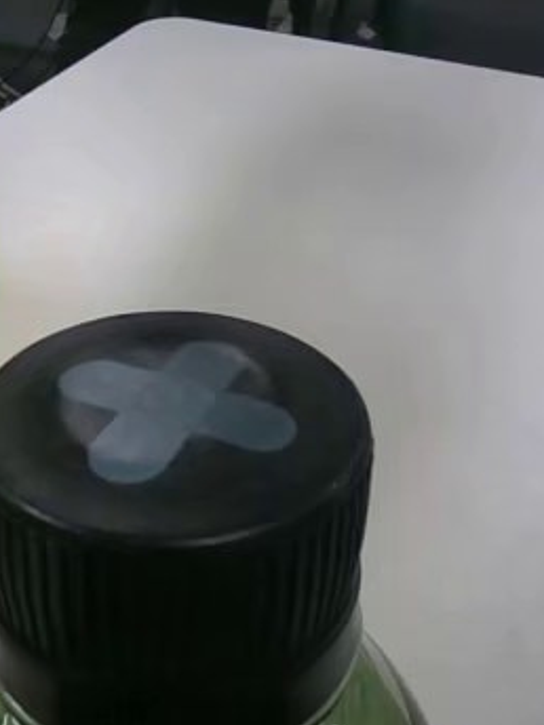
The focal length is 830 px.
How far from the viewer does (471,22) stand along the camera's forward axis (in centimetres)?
333.6

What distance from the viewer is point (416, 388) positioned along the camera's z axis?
1.309 ft

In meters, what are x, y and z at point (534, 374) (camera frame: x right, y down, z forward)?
(0.125, 0.007, 0.415)

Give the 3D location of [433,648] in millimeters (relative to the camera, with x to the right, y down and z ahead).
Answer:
(56, 99, 285)

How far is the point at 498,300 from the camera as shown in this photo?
1.520ft

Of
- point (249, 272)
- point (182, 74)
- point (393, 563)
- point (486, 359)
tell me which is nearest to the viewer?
point (393, 563)

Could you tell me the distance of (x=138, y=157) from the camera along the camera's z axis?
0.573 meters

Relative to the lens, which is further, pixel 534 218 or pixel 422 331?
pixel 534 218

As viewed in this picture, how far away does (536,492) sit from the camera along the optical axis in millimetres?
350

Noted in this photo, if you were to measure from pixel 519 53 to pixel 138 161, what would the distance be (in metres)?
2.846

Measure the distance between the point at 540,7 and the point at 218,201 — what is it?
3.387 m

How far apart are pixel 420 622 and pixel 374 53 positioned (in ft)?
1.919

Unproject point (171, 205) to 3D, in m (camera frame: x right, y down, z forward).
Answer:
(-0.063, -0.096, 0.523)

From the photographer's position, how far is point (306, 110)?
0.650m

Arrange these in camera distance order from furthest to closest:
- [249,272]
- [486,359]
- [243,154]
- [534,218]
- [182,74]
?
[182,74], [243,154], [534,218], [249,272], [486,359]

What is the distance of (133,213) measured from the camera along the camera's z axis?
511 mm

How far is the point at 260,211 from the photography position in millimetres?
523

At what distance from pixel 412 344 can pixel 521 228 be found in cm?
14.7

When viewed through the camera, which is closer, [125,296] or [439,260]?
[125,296]

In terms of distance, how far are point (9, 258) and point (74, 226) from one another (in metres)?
0.049

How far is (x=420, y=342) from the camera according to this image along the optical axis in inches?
16.87

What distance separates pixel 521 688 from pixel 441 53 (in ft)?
10.064

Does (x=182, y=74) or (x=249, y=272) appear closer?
(x=249, y=272)
